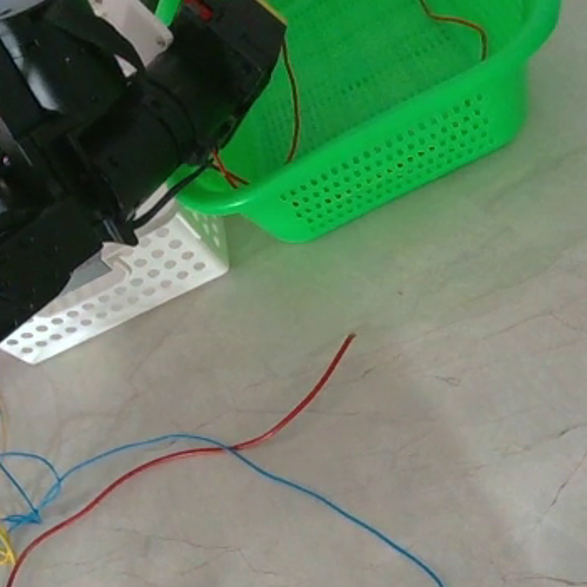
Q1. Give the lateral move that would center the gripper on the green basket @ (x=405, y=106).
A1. Right: 2.7 inches

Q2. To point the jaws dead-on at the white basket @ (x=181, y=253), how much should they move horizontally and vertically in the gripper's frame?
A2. Left: 2.8 inches / down: 5.4 inches

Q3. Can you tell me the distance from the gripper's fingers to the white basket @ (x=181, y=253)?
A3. Around 14.9 inches

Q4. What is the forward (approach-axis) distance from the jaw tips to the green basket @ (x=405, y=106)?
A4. Around 11.8 inches

